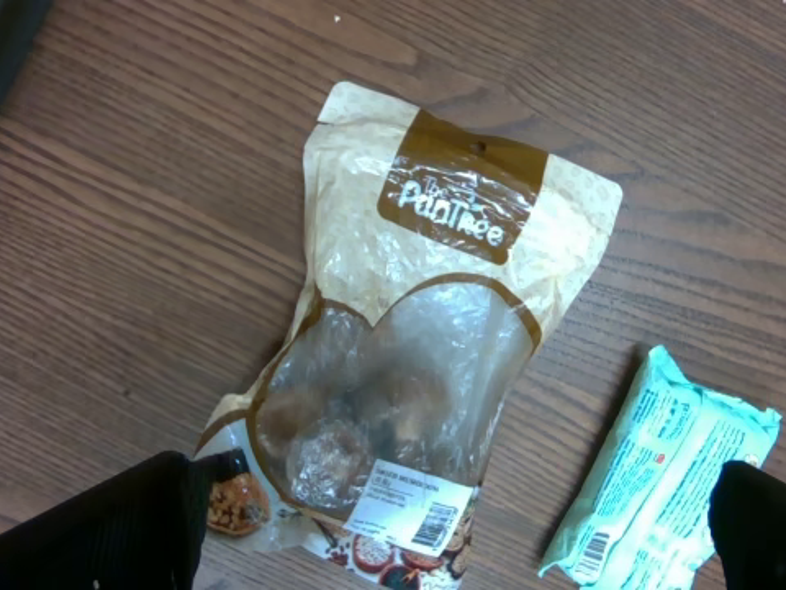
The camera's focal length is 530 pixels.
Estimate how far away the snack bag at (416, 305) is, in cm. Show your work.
Real size ~ 20.8 cm
Opposite edges: (327, 558), (477, 136)
Apparent size = sqrt((477 - 327)**2 + (558 - 136)**2) = 448 px
Distance from the camera = focal length * real size / apparent size = 530 * 20.8 / 448 = 24.6 cm
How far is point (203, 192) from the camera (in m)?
0.26
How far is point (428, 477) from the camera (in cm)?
23.7
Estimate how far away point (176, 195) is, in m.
0.26
